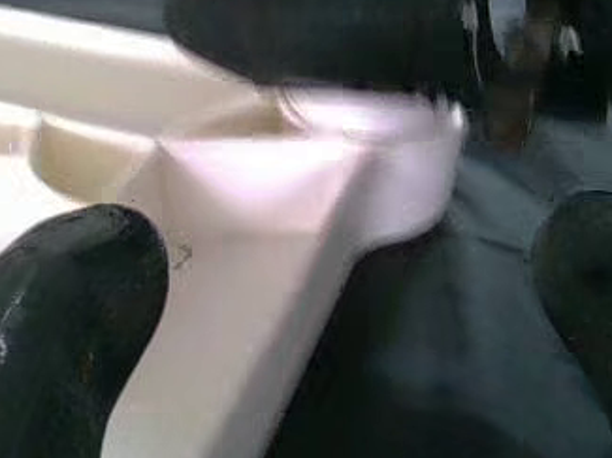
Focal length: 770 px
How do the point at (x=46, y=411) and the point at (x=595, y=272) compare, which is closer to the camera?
the point at (x=46, y=411)
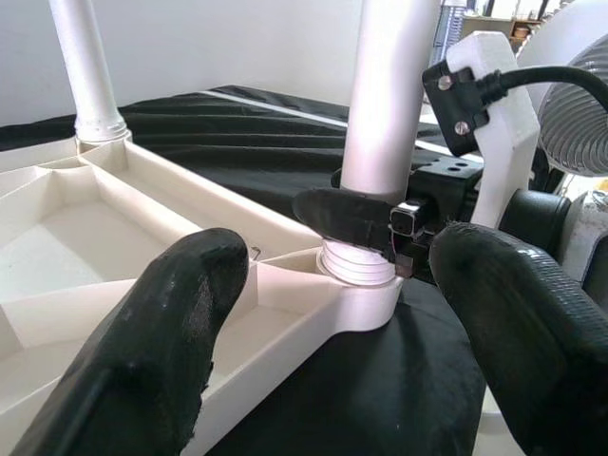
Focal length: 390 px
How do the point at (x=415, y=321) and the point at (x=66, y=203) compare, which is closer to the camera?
the point at (x=415, y=321)
